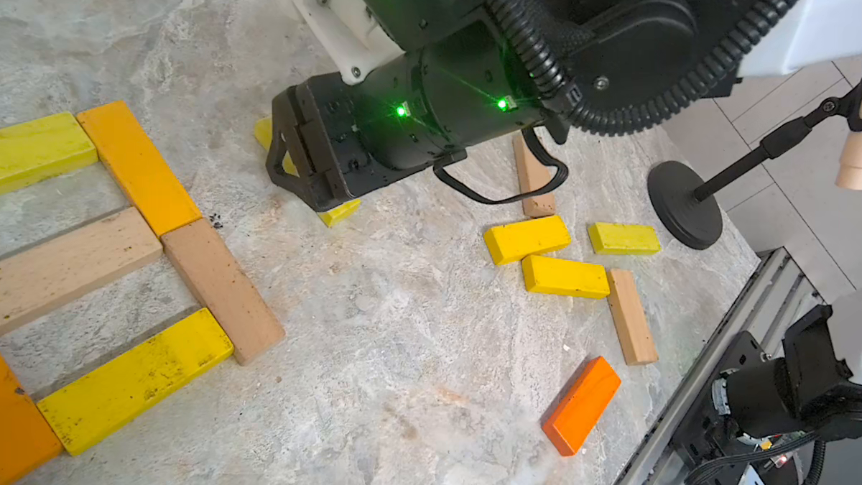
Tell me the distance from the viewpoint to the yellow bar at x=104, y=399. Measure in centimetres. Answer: 24.6 cm, roughly.
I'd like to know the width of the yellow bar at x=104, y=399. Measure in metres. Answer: Around 0.030 m, I'd say.
